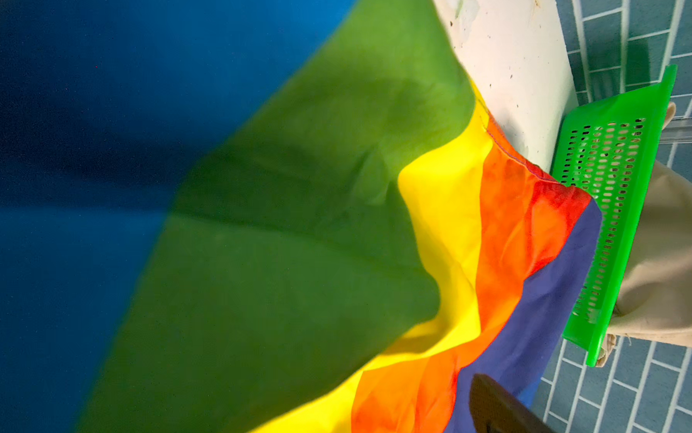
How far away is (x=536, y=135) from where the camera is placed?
0.34 meters

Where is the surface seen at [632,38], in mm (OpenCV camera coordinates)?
(365, -211, 351)

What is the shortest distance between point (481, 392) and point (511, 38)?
0.28 metres

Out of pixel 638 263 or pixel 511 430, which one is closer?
pixel 511 430

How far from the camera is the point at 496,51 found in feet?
0.75

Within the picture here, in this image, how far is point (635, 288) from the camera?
0.34 meters

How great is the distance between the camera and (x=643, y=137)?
323mm

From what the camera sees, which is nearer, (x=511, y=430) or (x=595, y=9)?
(x=511, y=430)

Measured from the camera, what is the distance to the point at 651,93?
32.9 cm

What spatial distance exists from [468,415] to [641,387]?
589 millimetres

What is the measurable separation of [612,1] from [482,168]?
0.31 meters

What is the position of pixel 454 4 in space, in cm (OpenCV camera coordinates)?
(6.9, -12.4, 17.3)

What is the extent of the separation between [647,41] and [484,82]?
0.32m

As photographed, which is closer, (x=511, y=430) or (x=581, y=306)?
(x=511, y=430)

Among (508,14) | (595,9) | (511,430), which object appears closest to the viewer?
(511,430)

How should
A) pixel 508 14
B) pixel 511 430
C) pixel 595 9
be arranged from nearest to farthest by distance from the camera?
1. pixel 511 430
2. pixel 508 14
3. pixel 595 9

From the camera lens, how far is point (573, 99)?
0.45 metres

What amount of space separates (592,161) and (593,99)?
0.616 ft

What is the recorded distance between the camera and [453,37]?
0.18m

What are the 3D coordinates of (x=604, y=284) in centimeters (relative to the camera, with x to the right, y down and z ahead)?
(33.2, 8.2, 33.0)

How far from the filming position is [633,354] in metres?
0.54

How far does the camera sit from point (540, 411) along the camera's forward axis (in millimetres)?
639

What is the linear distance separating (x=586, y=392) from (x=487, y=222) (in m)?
0.71
